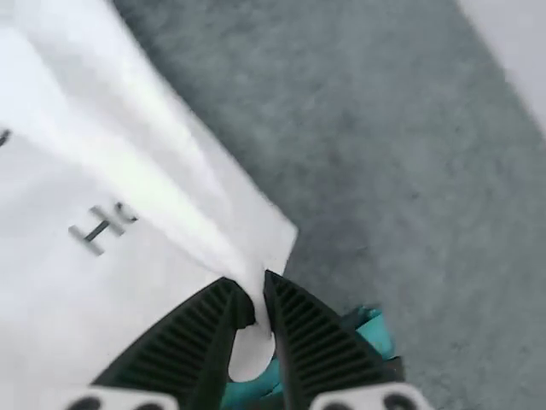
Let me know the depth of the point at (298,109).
Roughly 23.9 centimeters.
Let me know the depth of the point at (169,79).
Roughly 20.1 centimeters.
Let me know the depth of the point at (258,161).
Roughly 22.9 centimeters.
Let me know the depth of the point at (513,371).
Roughly 37.4 centimeters.
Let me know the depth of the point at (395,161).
Roughly 28.2 centimeters.
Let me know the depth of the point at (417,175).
Roughly 29.4 centimeters.
